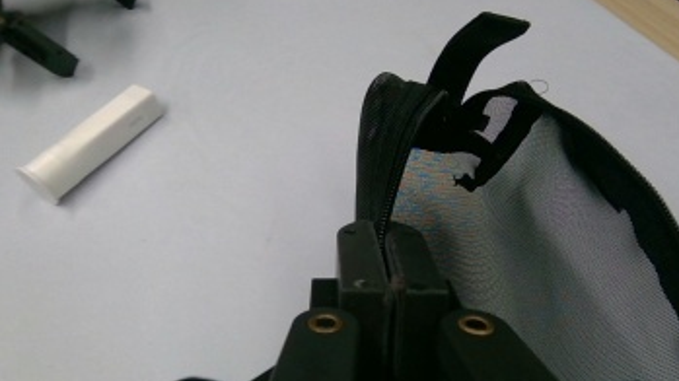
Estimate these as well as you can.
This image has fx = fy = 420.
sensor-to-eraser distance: 248 millimeters.
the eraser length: 88 millimeters.
